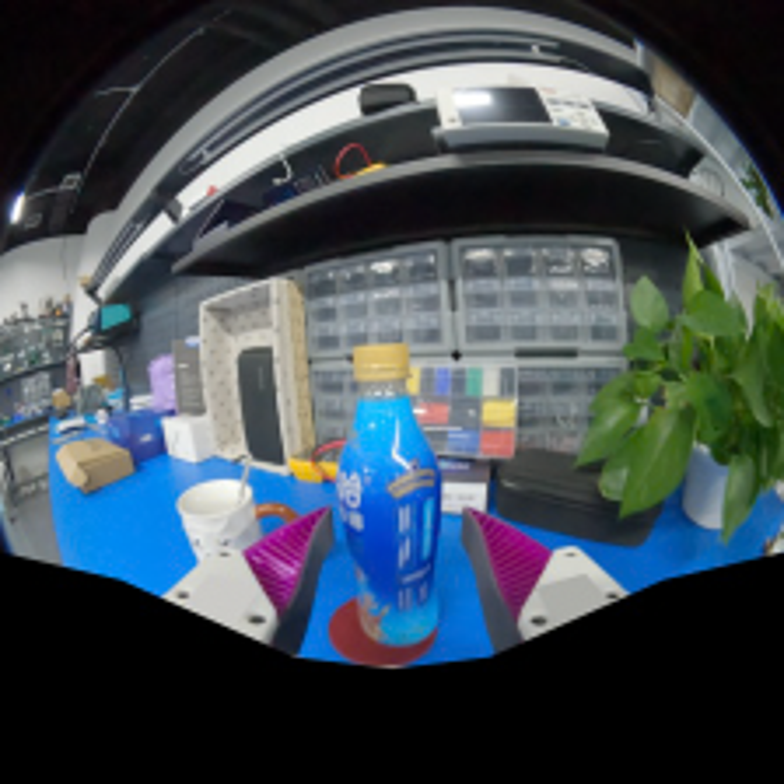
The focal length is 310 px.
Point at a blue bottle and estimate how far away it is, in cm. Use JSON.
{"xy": [386, 474], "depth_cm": 14.4}
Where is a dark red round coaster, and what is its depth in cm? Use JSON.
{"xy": [348, 631], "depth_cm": 18.6}
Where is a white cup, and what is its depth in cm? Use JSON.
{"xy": [215, 502], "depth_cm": 26.6}
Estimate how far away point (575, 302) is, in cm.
38.2
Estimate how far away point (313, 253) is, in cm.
65.7
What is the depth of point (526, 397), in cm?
44.4
